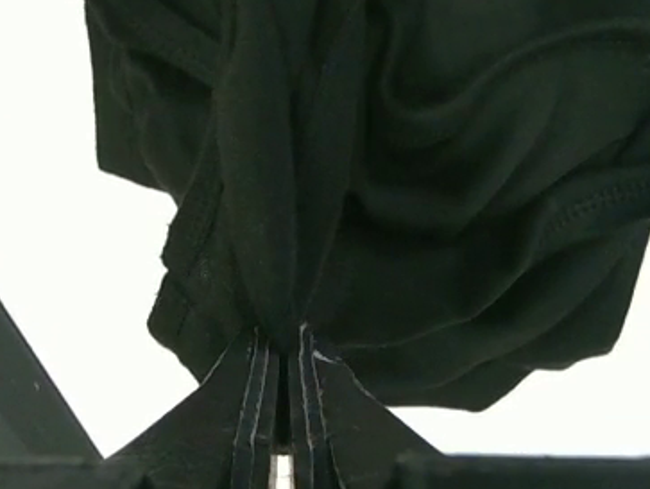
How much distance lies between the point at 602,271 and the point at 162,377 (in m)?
0.205

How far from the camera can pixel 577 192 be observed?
0.231 m

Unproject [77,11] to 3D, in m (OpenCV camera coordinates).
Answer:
(-0.100, -0.094, 0.279)

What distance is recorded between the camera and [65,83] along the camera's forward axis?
0.954ft

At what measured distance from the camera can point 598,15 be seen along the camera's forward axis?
0.238 meters

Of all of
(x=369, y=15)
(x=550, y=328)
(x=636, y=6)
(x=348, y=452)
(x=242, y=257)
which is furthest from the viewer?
(x=550, y=328)

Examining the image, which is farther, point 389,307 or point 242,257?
point 389,307

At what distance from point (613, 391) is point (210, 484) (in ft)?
0.945

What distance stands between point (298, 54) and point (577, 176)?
0.108 metres

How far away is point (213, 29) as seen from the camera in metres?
0.218

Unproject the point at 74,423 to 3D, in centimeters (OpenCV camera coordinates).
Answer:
(-13.0, 9.3, 35.8)

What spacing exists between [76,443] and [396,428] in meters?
0.317

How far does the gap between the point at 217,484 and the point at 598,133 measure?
0.652ft

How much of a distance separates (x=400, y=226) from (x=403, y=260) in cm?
1.1

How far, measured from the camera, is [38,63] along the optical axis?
289 millimetres

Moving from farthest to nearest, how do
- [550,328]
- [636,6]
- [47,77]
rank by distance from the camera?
[47,77], [550,328], [636,6]

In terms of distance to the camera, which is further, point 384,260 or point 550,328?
point 550,328

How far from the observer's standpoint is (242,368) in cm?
11.5

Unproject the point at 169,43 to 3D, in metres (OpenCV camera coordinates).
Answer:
(-0.050, -0.064, 0.224)

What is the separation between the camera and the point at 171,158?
0.243 metres

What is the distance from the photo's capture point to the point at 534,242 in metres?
0.229

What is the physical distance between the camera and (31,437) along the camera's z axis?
365 millimetres
